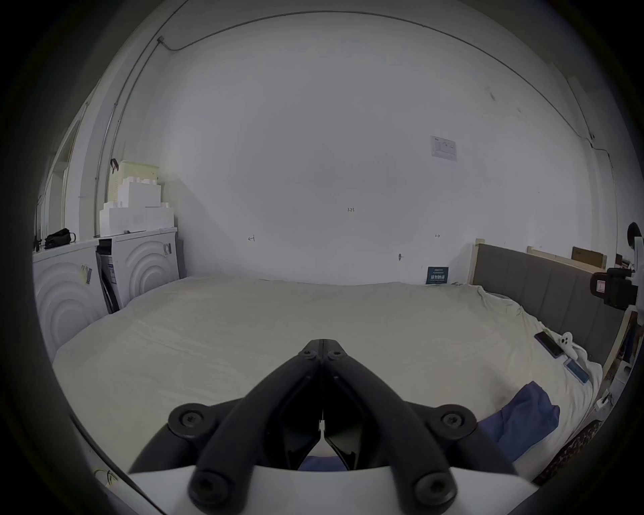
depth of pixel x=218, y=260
124.9 centimeters.
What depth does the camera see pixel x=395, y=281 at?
120.0 centimeters.
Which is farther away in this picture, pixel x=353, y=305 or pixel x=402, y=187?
Pixel x=402, y=187.
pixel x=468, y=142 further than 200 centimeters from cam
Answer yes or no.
No.
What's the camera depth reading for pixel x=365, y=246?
117.2 centimeters.
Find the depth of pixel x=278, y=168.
111.3 centimeters.
